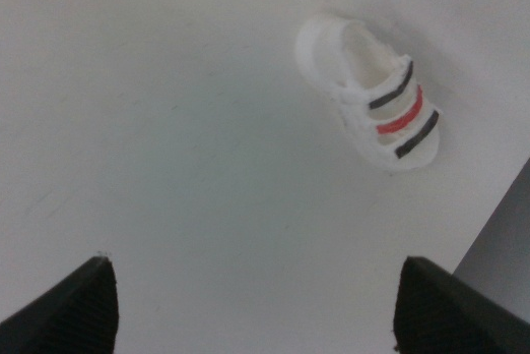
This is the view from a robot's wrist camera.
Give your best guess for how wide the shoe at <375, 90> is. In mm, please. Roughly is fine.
57
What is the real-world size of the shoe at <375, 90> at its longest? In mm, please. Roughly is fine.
129
